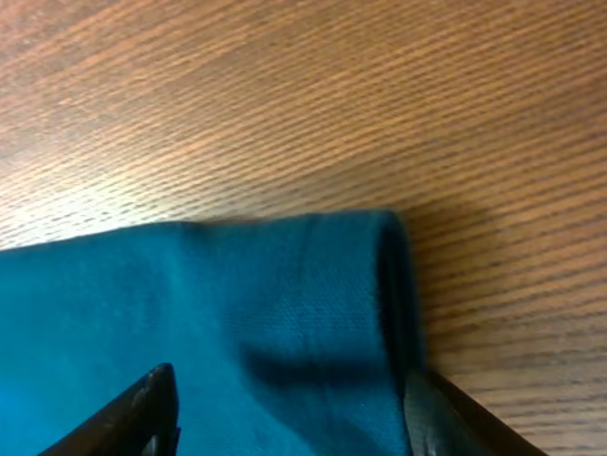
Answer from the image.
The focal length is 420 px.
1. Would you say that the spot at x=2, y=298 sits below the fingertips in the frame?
No.
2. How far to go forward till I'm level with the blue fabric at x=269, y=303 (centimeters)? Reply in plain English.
2.0 centimetres ahead.
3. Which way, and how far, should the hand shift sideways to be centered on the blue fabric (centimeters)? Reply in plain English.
About 0.8 centimetres to the left.
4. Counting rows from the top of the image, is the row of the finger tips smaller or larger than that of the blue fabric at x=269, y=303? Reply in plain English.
The row number is larger for the finger tips.
